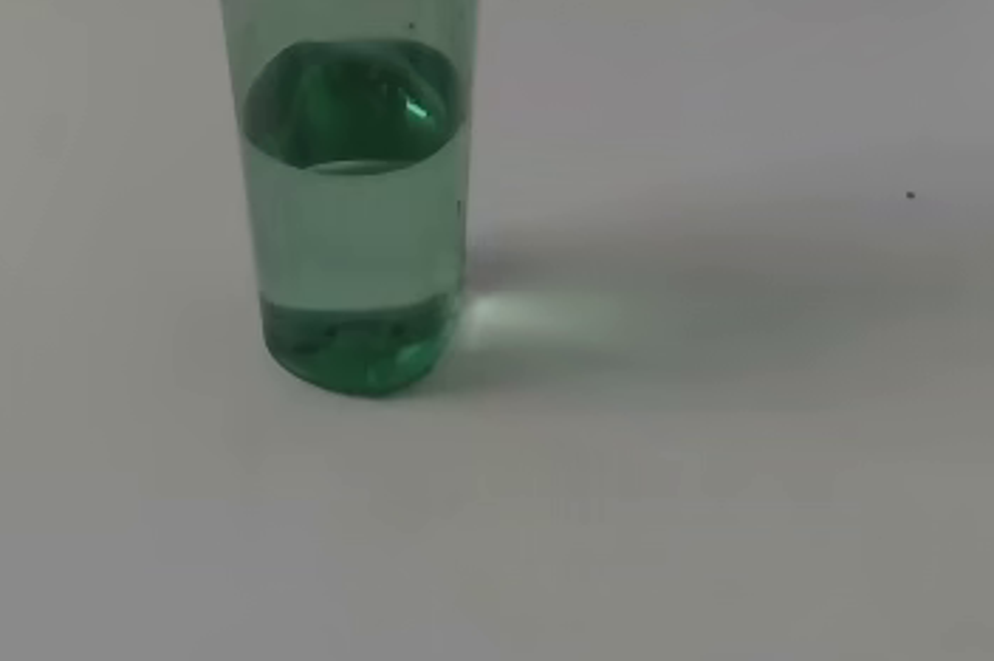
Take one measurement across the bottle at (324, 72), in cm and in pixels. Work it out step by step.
True size ≈ 6.3 cm
Opposite edges: (232, 72), (472, 72)
Size in the image = 472 - 232 = 240 px
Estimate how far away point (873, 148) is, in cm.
60.7
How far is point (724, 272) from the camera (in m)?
0.563
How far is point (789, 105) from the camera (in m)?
0.625
